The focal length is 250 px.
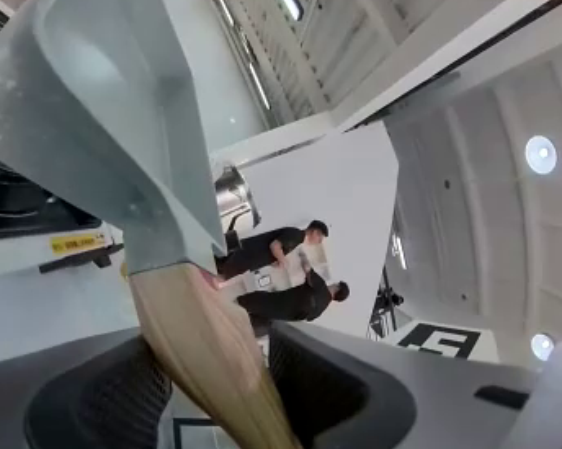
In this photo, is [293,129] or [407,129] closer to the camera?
[293,129]

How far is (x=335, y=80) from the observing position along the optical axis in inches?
116.33

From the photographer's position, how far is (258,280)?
3851mm

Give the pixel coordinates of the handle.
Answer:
(209, 356)

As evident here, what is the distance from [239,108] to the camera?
5337 millimetres

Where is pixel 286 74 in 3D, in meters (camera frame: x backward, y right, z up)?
(-4.209, 0.209, 2.800)

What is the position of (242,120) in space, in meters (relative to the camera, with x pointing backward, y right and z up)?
(-5.392, -0.828, 2.442)

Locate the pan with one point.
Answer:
(89, 85)

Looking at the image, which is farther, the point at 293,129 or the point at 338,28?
the point at 293,129

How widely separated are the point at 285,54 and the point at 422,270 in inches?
288.17

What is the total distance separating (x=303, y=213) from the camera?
3.92 m

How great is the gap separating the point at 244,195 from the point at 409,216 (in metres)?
6.62

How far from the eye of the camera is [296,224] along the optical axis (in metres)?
3.91

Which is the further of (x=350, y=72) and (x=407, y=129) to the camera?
(x=407, y=129)

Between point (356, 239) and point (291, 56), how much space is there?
3.13 meters

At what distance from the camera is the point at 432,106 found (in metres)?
4.28

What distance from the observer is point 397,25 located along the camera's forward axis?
5.037 feet

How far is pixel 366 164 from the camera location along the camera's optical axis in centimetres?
410.3

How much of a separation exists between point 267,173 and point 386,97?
2.05m
